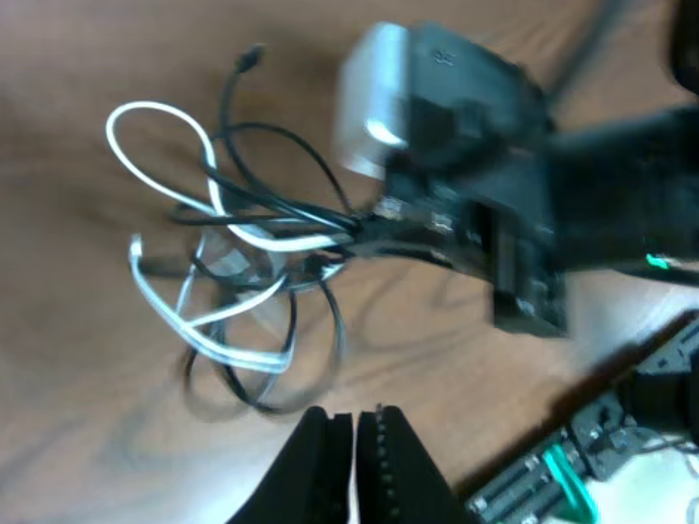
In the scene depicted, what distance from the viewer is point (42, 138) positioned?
383 millimetres

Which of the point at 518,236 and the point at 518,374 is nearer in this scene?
the point at 518,236

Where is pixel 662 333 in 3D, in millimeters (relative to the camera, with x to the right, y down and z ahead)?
(386, 88, 585)

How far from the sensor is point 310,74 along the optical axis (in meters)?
0.497

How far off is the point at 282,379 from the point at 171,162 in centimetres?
20.8

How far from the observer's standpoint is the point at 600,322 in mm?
552

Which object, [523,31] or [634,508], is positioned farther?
[523,31]

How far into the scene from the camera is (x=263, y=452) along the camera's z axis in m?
0.381

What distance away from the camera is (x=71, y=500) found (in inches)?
12.86

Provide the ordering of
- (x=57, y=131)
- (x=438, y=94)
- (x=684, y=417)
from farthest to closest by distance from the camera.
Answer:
(x=684, y=417)
(x=57, y=131)
(x=438, y=94)

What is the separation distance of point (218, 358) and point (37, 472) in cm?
13.9

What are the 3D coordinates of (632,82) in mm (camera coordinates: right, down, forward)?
(422, -268, 708)

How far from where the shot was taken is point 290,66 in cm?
48.9

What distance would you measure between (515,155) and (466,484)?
365mm

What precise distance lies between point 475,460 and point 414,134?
1.308ft

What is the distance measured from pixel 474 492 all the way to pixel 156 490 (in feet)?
0.895

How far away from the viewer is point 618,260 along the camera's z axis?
0.174 m

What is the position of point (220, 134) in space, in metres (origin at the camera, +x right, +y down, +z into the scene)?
(-0.117, -0.116, 0.438)

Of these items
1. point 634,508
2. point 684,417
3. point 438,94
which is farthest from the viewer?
point 634,508

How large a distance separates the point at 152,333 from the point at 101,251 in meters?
0.075

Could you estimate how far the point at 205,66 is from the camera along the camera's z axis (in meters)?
0.453

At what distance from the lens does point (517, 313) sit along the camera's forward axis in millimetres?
176

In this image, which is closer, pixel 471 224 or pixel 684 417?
pixel 471 224
